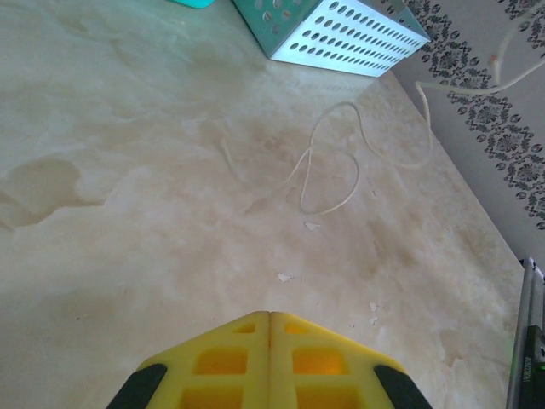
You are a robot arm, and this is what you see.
Prompt: What's the hand-relative offset to the light blue basket @ (345,36)?
A. 74mm left; 79mm down; 299mm forward B. 74mm right; 79mm down; 299mm forward C. 74mm right; 79mm up; 299mm forward D. 74mm left; 79mm up; 299mm forward
Response: C

